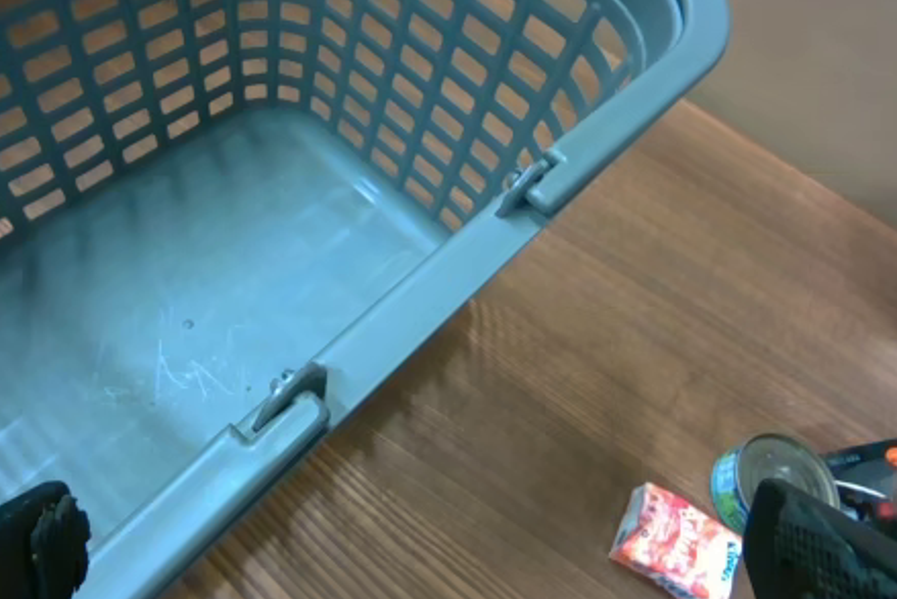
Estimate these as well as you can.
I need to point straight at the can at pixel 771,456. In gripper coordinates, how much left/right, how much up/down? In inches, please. Right 10 in / down 9 in
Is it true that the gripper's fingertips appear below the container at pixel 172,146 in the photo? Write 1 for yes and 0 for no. 1
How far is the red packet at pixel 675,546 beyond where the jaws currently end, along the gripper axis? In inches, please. 9 in
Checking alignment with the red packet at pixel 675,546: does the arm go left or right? Right
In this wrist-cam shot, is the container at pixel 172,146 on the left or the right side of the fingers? Left
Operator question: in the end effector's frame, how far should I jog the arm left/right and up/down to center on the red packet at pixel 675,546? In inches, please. Right 6 in / down 10 in
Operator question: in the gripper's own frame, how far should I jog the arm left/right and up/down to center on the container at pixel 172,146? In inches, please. Left 7 in / down 2 in
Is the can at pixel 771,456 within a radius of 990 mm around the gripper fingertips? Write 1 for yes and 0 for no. 1
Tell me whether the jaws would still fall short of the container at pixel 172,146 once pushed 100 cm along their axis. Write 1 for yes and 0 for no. 0
